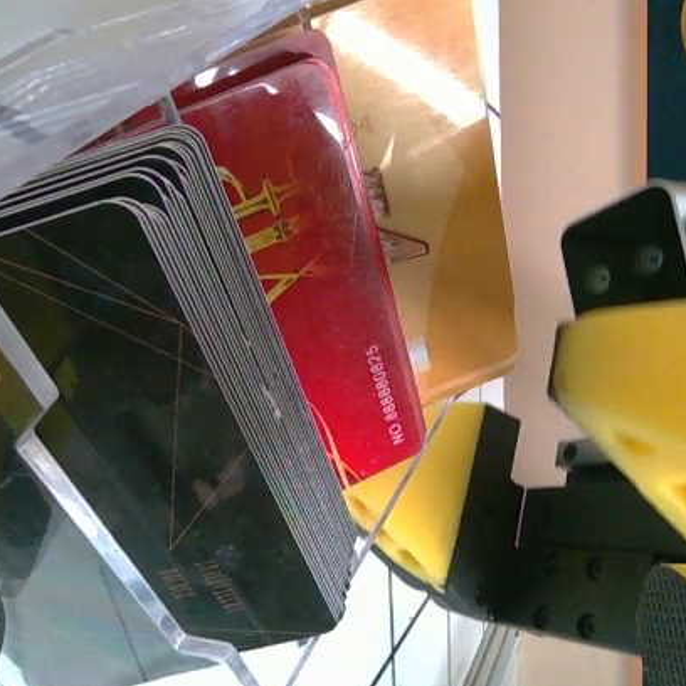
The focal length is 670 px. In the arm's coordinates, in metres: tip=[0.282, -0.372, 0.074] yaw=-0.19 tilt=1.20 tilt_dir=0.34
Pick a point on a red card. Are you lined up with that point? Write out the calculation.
Red card: at (313, 229)
Spot straight below the gripper: (273, 587)
Error right in the image ≈ 0.013 m
Error up in the image ≈ 0.054 m
Image right, in the arm's axes = (cos(yaw), sin(yaw)) = (cos(-0.19), sin(-0.19)) = (0.982, -0.189)
Image up, in the arm's axes = (-sin(yaw), cos(yaw)) = (0.189, 0.982)
Move = error right · image right + error up · image up = 0.013 · (0.982, -0.189) + 0.054 · (0.189, 0.982) = (0.023, 0.051) m
Target = tip + move = (0.282, -0.372) + (0.023, 0.051) = (0.305, -0.321) m
Distance to move = √(0.023² + 0.051²) = 0.056 m
Lined up (within 0.02 m)? 0.056 ≥ 0.02, so no
